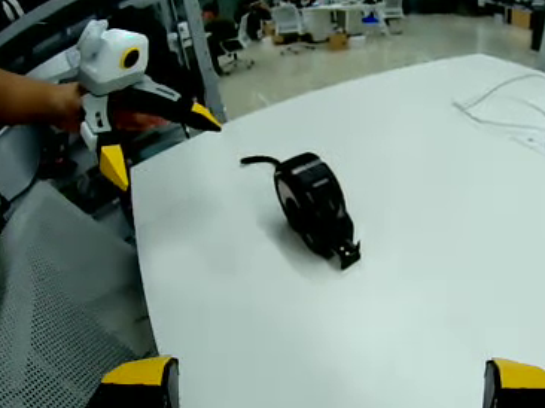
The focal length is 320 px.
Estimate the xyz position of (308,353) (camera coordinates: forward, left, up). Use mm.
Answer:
(224, -25, -116)

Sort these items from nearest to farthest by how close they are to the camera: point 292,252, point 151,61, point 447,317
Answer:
point 447,317 < point 292,252 < point 151,61

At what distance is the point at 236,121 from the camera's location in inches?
25.86

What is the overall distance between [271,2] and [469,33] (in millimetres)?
3484

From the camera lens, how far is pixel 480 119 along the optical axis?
0.437 metres

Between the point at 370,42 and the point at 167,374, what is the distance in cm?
457.4

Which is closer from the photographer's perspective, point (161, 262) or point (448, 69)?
point (161, 262)

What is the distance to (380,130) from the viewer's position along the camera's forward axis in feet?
1.537

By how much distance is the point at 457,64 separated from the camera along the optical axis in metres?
0.697

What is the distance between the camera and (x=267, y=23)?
16.217 feet

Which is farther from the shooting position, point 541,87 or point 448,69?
point 448,69

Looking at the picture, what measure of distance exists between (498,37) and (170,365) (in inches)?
200.07

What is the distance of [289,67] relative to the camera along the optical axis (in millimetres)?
3499

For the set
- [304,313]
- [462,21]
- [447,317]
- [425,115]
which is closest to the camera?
[447,317]

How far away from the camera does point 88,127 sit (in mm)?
283

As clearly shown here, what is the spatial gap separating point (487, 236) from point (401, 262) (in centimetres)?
9.9

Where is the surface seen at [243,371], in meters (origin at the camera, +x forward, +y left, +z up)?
(0.225, 0.028, -0.131)

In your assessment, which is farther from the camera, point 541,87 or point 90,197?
point 90,197

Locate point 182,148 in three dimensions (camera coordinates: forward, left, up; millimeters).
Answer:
(621, 187, 112)

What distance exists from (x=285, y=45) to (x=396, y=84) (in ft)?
15.321

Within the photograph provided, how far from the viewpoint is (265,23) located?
4.947m

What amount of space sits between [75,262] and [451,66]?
2.972 ft

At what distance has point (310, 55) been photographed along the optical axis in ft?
12.494
